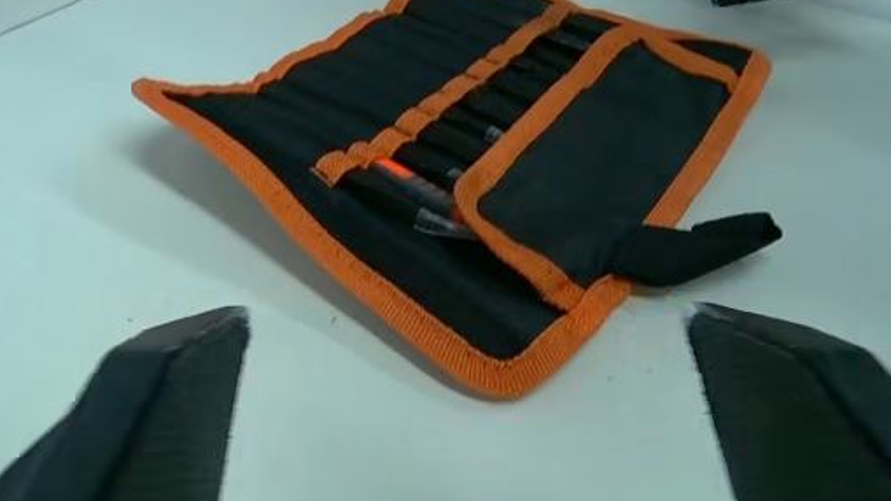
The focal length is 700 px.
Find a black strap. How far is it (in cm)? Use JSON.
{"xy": [653, 256], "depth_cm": 20.0}
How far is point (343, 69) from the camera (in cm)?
27.1
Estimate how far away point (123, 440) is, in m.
0.064
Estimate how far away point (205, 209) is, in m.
0.222
